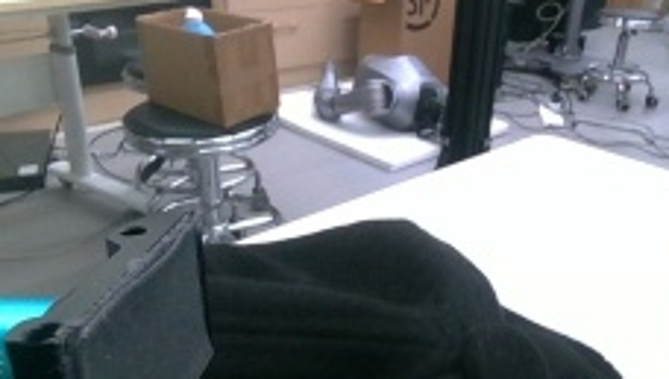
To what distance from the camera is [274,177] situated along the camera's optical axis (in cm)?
212.0

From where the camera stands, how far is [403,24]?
2929 millimetres

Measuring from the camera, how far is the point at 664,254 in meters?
0.406

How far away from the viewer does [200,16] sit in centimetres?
136.8

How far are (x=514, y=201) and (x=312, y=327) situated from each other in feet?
1.216

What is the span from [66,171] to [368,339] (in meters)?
2.015

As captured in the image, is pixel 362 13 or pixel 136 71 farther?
pixel 362 13

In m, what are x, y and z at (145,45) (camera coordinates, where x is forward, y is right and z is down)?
(1.345, -0.381, -0.291)

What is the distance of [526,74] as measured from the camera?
141.72 inches

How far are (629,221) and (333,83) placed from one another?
2302 mm

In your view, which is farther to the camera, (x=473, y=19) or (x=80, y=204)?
(x=80, y=204)

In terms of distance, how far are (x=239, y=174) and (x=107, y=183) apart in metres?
0.407

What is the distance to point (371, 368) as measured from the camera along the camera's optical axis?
0.427ft

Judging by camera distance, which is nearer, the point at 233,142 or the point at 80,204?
the point at 233,142

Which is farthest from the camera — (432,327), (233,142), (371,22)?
(371,22)

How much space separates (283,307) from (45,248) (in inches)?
67.49

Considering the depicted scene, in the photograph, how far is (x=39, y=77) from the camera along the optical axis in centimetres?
181.5

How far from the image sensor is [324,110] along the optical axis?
2.606 meters

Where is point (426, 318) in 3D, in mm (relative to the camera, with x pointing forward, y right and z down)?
(134, 20, 28)

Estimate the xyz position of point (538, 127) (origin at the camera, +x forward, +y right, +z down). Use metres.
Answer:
(2.832, 0.926, -0.279)

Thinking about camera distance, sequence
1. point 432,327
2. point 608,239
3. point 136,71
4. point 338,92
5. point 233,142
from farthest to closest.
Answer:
point 338,92
point 136,71
point 233,142
point 608,239
point 432,327

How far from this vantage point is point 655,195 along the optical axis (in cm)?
49.9

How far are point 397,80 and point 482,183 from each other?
191.6 cm
